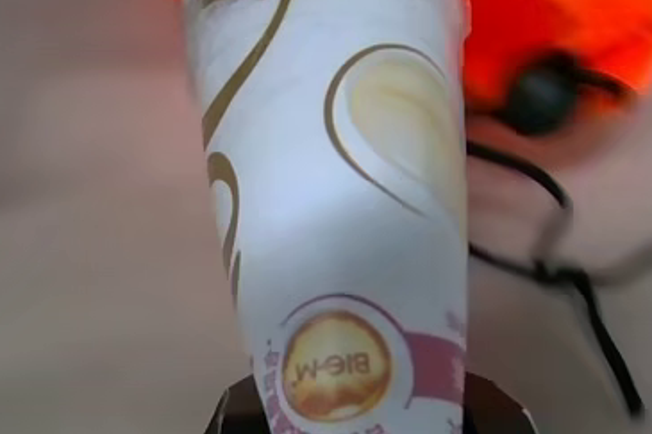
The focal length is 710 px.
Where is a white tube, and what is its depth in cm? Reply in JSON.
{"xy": [326, 0], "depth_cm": 8.0}
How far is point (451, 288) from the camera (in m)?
0.069
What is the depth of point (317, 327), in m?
0.066
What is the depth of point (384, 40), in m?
0.078
